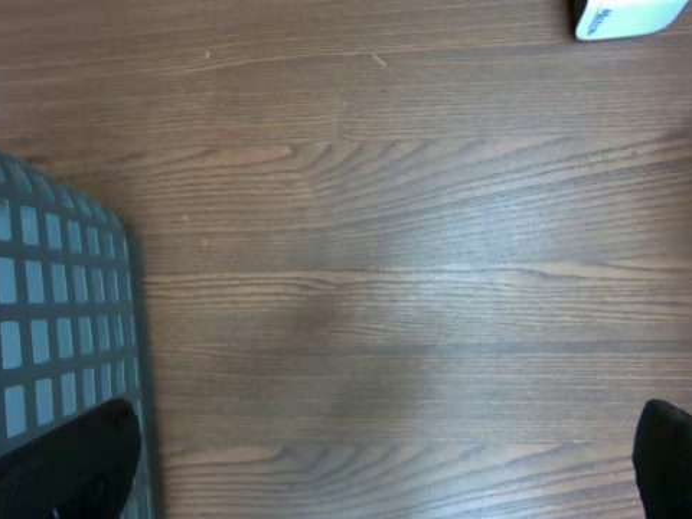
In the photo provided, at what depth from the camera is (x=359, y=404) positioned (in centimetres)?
43.2

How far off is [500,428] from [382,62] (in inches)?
14.33

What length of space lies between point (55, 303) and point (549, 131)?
1.393ft

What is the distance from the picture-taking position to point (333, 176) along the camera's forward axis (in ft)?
1.485

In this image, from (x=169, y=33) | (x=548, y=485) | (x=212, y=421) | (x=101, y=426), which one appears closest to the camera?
(x=101, y=426)

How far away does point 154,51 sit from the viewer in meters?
0.487

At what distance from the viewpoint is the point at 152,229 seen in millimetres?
472

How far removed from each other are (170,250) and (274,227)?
0.344ft

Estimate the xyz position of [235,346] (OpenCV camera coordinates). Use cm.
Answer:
(-10.4, 8.3, 45.2)

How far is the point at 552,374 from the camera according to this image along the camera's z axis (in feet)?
1.352

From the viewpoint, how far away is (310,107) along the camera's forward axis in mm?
461

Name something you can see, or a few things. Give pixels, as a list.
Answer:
- grey mesh basket (3, 317)
- scanner (623, 16)

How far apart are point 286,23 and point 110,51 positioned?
0.184m

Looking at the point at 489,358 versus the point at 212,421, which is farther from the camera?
the point at 212,421

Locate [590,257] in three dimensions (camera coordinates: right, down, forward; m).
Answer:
(0.226, -0.002, 0.416)

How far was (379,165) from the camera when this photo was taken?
448 mm

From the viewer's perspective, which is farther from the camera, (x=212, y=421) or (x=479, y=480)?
(x=212, y=421)

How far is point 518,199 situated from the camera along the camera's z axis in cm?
42.8
